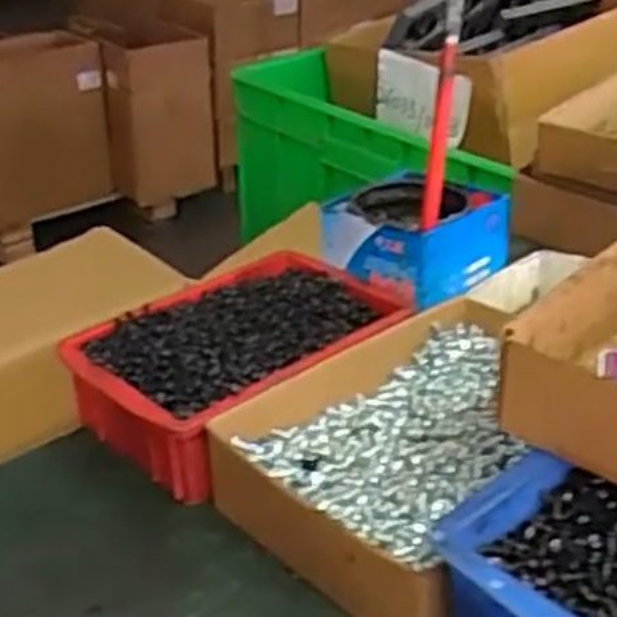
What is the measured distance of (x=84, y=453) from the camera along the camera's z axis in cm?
61.6

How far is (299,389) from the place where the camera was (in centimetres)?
58.5

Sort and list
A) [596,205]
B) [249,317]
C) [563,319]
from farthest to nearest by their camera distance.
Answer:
1. [596,205]
2. [249,317]
3. [563,319]

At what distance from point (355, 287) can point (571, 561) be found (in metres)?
0.276

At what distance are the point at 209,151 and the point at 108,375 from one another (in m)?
2.263

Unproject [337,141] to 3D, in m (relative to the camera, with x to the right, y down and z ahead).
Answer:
(0.033, -0.186, 1.118)

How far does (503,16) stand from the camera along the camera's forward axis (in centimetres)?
132.9

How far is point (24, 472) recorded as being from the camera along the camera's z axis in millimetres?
601

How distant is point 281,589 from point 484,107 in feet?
2.557

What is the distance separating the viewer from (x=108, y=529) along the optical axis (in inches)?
22.11

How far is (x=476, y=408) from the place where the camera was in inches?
23.48

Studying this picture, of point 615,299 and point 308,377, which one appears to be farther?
point 308,377

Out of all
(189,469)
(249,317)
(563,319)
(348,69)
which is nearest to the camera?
(563,319)

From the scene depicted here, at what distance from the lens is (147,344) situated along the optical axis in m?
0.612

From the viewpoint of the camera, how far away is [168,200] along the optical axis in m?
2.936

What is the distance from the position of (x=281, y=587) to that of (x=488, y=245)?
0.298 metres

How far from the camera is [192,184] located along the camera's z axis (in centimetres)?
287.8

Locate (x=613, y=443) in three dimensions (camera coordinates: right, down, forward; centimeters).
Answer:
(13.2, 5.8, 43.5)

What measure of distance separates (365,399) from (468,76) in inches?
25.10

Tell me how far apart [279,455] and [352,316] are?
0.401 ft

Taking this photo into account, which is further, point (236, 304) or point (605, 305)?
point (236, 304)

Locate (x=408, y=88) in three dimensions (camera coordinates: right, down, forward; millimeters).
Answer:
(121, -266, 1211)

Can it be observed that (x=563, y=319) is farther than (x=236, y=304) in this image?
No
